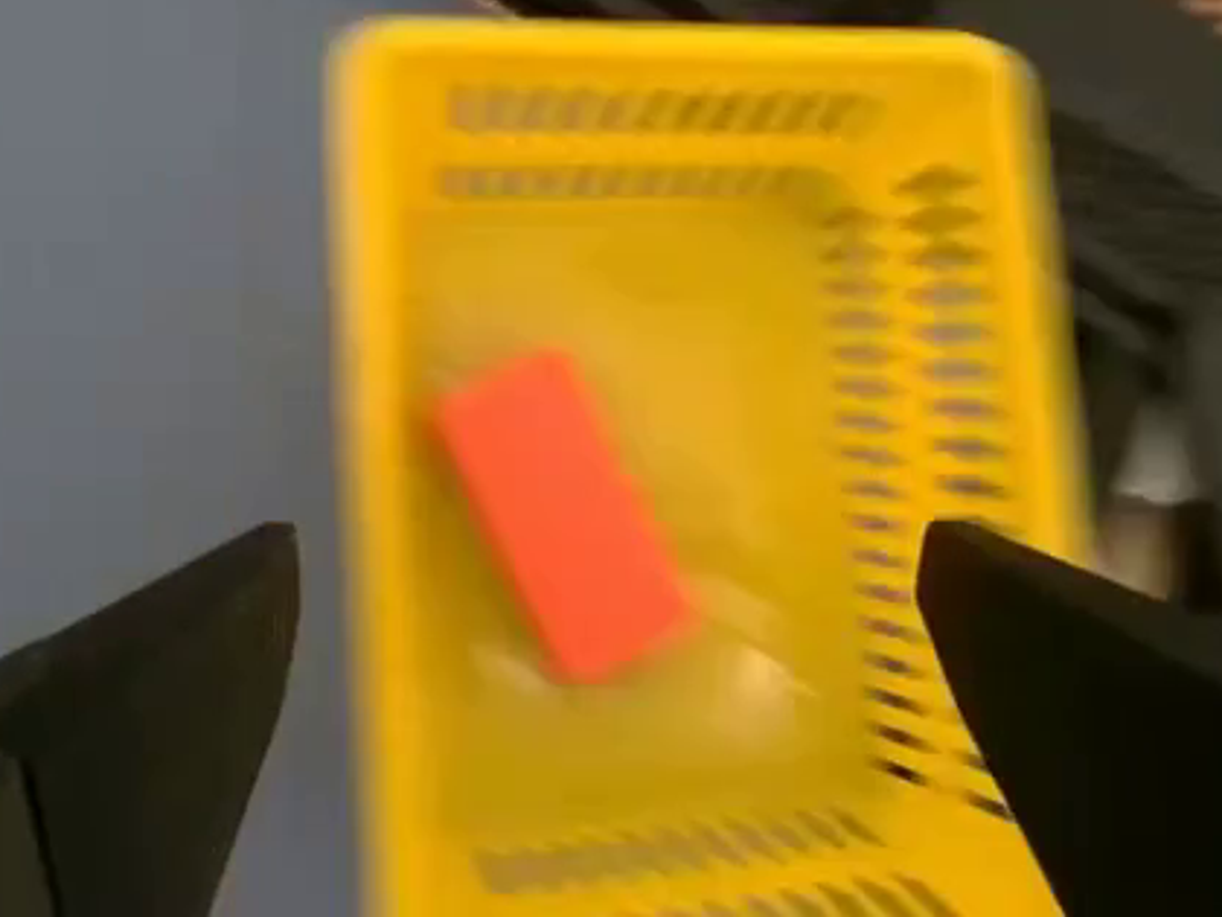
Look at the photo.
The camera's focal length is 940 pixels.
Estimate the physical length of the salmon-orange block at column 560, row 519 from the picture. I'd put the salmon-orange block at column 560, row 519 at 0.057 metres.
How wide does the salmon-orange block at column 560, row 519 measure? roughly 0.028 metres
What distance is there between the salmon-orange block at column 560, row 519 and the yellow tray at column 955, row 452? My estimate is 0.076 metres.
